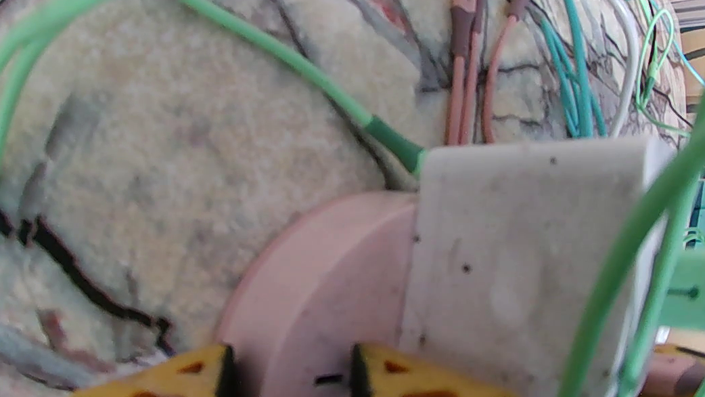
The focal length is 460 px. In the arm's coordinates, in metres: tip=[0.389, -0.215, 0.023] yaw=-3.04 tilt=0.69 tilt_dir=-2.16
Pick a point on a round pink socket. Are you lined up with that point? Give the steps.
Round pink socket: pixel (306, 293)
Going straight down, the gripper lands at: (272, 348)
Gap right in the picture ≈ 0.004 m
Gap up in the picture ≈ 0.015 m
Picture right, in the arm's axes = (cos(yaw), sin(yaw)) = (cos(-3.04), sin(-3.04)) = (-0.995, -0.101)
Picture up, in the arm's axes = (-sin(yaw), cos(yaw)) = (0.101, -0.995)
Move = gap right × picture right + gap up × picture up = 0.004 × (-0.995, -0.101) + 0.015 × (0.101, -0.995) = (-0.002, -0.015) m
Target = tip + move = (0.389, -0.215) + (-0.002, -0.015) = (0.387, -0.230) m
Distance to move = √((-0.002)² + (-0.015)²) = 0.015 m
Lined up (within 0.02 m)? 0.015 < 0.02, so yes
